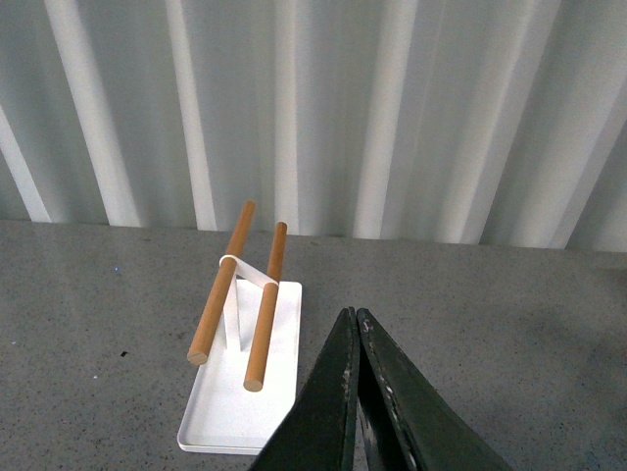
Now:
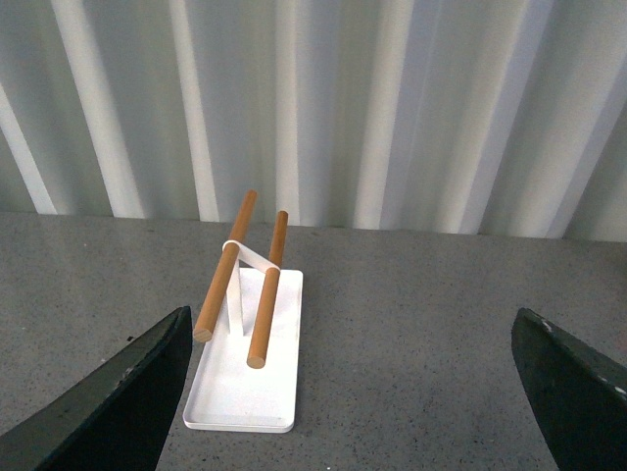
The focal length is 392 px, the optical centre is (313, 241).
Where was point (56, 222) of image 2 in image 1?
[50, 230]
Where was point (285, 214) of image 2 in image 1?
[284, 225]
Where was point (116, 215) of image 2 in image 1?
[111, 223]
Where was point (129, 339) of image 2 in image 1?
[123, 354]
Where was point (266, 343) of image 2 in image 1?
[264, 365]
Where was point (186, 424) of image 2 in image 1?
[180, 446]
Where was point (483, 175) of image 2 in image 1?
[485, 184]
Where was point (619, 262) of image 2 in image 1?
[623, 273]
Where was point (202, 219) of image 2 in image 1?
[199, 228]
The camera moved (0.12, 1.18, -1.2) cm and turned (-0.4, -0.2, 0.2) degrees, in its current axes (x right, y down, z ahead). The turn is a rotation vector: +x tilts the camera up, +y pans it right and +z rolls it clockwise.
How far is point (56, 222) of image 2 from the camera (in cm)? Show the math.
In image 1: (50, 230)
Lens distortion: small
Without the rotation = (50, 230) rotated by (0.4, 0.2, -0.2) degrees = (52, 228)
Parallax in y = 228 - 222 = 6 px, too small to triangulate
Depth by eye ~ 68.5 cm
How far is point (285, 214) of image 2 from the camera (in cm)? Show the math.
In image 1: (284, 225)
Lens distortion: small
Without the rotation = (284, 225) rotated by (0.4, 0.2, -0.2) degrees = (285, 222)
Parallax in y = 222 - 214 = 8 px, too small to triangulate
Depth by eye ~ 50.0 cm
